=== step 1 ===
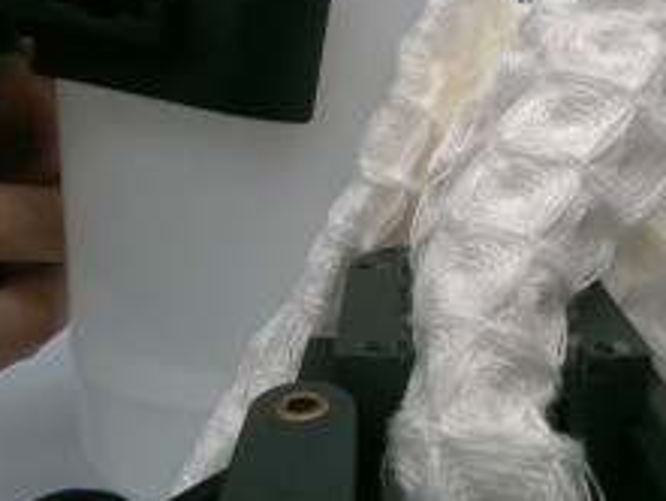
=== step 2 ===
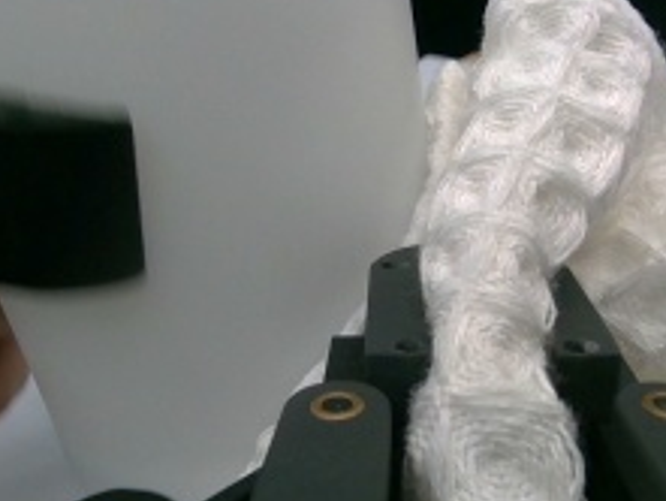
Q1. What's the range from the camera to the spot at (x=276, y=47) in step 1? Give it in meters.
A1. approximately 0.13 m

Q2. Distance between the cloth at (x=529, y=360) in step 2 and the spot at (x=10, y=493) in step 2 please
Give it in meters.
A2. approximately 0.24 m

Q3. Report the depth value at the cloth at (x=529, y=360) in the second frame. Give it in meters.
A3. approximately 0.07 m

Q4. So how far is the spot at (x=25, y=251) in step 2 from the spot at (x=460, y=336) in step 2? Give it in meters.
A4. approximately 0.06 m

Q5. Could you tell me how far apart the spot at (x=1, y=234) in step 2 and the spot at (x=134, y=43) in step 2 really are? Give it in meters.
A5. approximately 0.03 m

